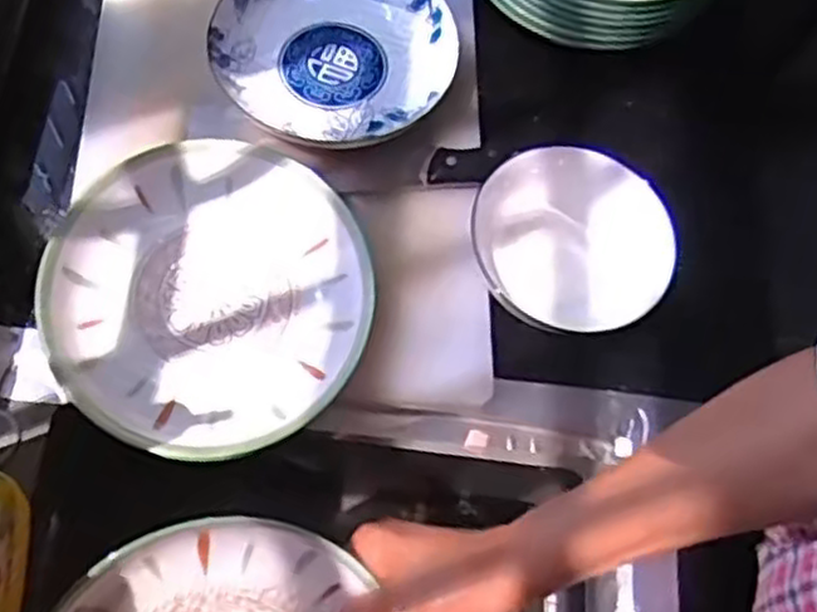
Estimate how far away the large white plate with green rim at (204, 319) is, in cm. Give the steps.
Opposite edges: (34, 299), (375, 299)
Real span ≈ 21.7 cm
Span in pixels = 375 − 34 = 341 px
Focal length ≈ 840 px
Distance from the camera = focal length × real span / span in pixels = 840 × 21.7 / 341 = 53.5 cm
